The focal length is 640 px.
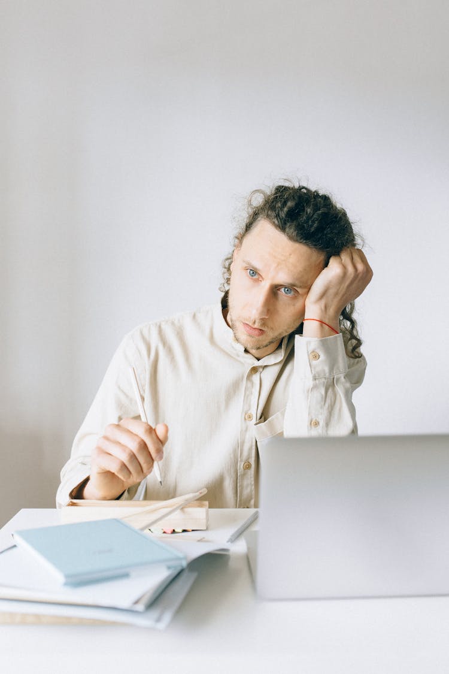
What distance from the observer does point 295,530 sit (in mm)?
651

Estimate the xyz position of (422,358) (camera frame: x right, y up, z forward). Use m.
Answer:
(0.76, -0.08, 2.46)

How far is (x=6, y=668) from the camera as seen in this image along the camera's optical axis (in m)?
0.54

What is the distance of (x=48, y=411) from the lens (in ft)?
7.63

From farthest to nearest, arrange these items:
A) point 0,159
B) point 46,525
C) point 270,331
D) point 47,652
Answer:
point 0,159, point 270,331, point 46,525, point 47,652

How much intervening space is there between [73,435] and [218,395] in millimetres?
1103

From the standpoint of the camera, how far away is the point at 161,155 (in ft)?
7.64

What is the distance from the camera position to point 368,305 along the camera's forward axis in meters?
2.43

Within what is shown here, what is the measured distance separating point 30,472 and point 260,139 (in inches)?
58.7

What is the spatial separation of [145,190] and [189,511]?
1.63 m

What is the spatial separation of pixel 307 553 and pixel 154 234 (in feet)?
5.95

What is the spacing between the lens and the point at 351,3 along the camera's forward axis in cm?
237

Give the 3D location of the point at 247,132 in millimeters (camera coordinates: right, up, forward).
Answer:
(86, 760, 2365)

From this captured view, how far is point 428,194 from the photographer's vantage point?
2426 millimetres

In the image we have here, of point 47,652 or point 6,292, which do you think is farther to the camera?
point 6,292

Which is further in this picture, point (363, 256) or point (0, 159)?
point (0, 159)

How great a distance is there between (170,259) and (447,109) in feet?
3.92

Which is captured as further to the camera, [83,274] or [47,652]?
[83,274]

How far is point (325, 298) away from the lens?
141 centimetres

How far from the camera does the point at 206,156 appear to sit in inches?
92.6

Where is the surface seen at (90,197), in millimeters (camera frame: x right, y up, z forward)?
(-483, 504, 2303)

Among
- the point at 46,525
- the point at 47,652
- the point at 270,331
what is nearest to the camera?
the point at 47,652

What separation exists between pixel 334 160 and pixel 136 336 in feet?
4.36
